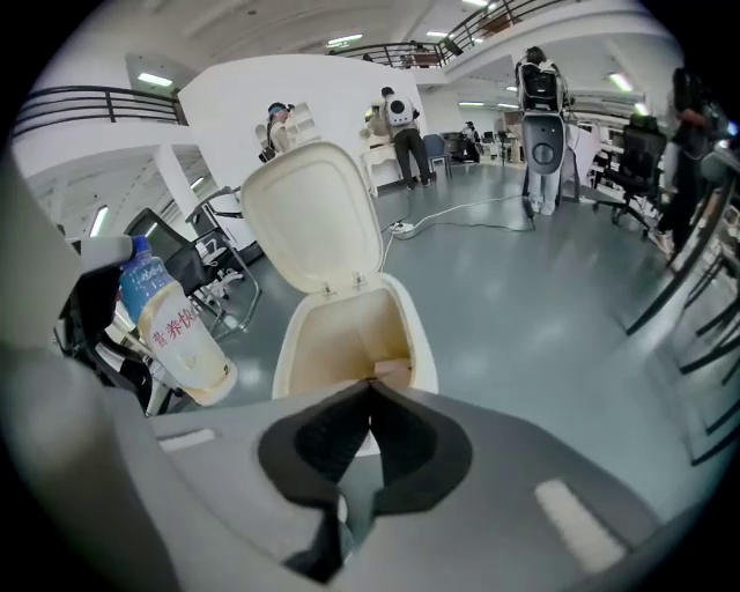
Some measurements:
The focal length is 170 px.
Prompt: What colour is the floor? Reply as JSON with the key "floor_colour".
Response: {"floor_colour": "grey-green"}

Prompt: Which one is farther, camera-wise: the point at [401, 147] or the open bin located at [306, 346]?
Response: the point at [401, 147]

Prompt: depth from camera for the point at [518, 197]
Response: That's 1.41 meters.

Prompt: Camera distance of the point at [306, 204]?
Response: Roughly 0.23 meters from the viewpoint.

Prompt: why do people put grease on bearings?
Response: Grease cuts friction and wear between the moving parts.

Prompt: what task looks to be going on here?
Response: throwing a bottle into a bin

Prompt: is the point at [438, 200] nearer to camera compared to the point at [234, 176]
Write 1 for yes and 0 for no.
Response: 1

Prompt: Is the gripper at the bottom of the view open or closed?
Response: closed or nearly closed, tips together

